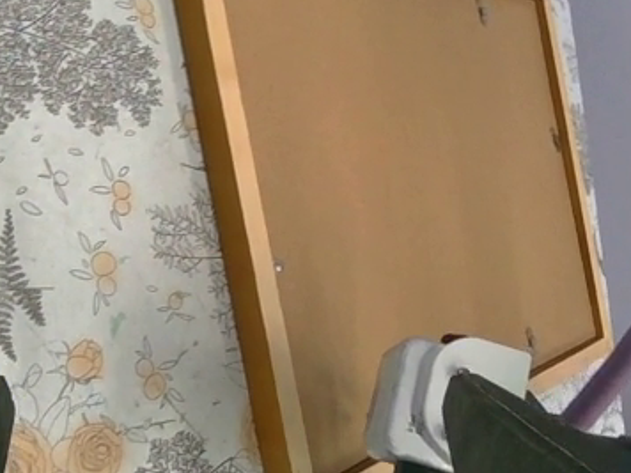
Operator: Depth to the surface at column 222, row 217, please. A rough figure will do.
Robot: 39 centimeters
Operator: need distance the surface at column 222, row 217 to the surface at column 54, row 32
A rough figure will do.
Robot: 12 centimeters
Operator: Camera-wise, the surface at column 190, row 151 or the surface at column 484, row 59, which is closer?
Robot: The surface at column 190, row 151
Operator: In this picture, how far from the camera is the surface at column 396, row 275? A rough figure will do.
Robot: 48 centimeters
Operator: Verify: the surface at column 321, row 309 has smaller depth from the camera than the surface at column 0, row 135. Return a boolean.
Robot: False
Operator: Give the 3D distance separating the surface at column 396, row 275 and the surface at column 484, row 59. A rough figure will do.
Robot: 23 centimeters
